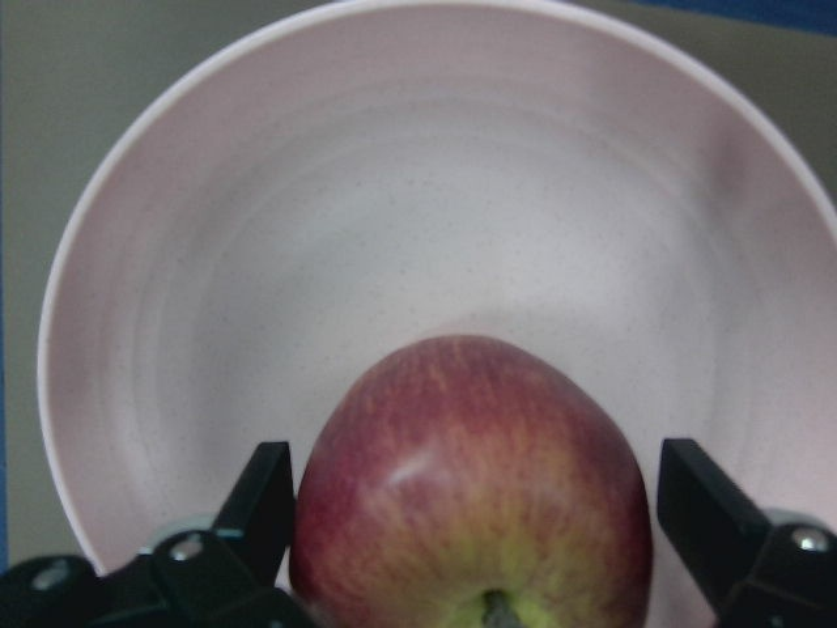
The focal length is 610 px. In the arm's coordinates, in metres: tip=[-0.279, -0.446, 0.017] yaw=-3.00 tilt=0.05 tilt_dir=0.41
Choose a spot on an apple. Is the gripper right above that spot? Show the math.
Apple: pixel (472, 496)
Where the gripper would land: (473, 460)
Error right in the picture ≈ 0.001 m
Error up in the picture ≈ 0.019 m (as if seen from straight overhead; perspective puts the point's pixel below the landing spot)
Picture right, in the arm's axes = (cos(yaw), sin(yaw)) = (cos(-3.00), sin(-3.00)) = (-0.990, -0.141)
Picture up, in the arm's axes = (-sin(yaw), cos(yaw)) = (0.141, -0.990)
Move = error right · picture right + error up · picture up = 0.001 · (-0.990, -0.141) + 0.019 · (0.141, -0.990) = (0.002, -0.019) m
New position = tip + move = (-0.279, -0.446) + (0.002, -0.019) = (-0.277, -0.465) m
Length of the move = √(0.002² + (-0.019)²) = 0.019 m
Lined up (within 0.02 m)? 0.019 < 0.02, so yes
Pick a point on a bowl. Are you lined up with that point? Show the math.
Bowl: pixel (375, 177)
Where the gripper would land: (473, 460)
Error right in the picture ≈ -0.024 m
Error up in the picture ≈ 0.072 m
Picture right, in the arm's axes = (cos(yaw), sin(yaw)) = (cos(-3.00), sin(-3.00)) = (-0.990, -0.141)
Picture up, in the arm's axes = (-sin(yaw), cos(yaw)) = (0.141, -0.990)
Move = error right · picture right + error up · picture up = -0.024 · (-0.990, -0.141) + 0.072 · (0.141, -0.990) = (0.034, -0.068) m
New position = tip + move = (-0.279, -0.446) + (0.034, -0.068) = (-0.245, -0.514) m
Length of the move = √(0.034² + (-0.068)²) = 0.076 m
Lined up (within 0.02 m)? 0.076 ≥ 0.02, so no
